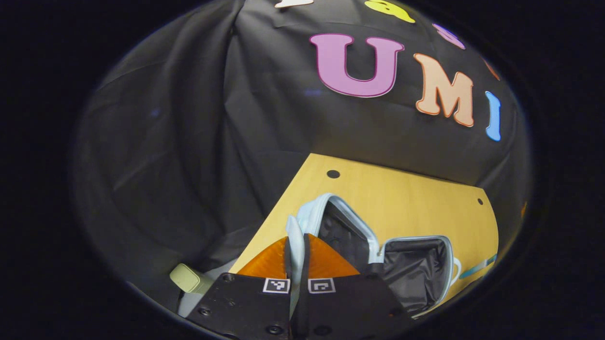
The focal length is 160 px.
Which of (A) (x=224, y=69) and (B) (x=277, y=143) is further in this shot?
(B) (x=277, y=143)

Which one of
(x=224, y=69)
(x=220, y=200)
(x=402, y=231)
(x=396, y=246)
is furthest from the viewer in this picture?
(x=220, y=200)

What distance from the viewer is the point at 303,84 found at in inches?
20.21

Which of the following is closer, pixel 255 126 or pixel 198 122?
pixel 198 122

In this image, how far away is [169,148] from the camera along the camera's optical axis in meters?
0.388

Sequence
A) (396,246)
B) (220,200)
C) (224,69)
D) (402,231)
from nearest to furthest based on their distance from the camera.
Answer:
(396,246) < (402,231) < (224,69) < (220,200)

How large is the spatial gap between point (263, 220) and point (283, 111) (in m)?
0.786

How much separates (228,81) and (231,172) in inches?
20.06

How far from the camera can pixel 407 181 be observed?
557 millimetres

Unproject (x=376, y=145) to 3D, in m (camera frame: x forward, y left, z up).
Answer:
(0.585, -0.310, 0.116)

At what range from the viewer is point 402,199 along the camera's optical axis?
47.5 cm

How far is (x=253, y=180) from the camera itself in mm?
864

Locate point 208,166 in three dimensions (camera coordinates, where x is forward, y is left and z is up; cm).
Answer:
(59.0, 41.4, 1.9)

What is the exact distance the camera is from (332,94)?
50.9 centimetres

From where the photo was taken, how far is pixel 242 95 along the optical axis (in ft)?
1.924

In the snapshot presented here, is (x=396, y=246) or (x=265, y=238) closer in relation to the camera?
(x=396, y=246)

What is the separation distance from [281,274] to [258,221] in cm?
97.4

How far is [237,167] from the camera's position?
0.762 meters

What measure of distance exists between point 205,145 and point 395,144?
78.7 cm

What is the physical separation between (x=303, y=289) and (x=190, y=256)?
0.882m

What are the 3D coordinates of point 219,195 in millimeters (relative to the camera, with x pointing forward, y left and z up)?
(690, 419, -142)

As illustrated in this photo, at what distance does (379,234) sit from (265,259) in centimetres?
39.6

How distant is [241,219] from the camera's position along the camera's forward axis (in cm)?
84.6
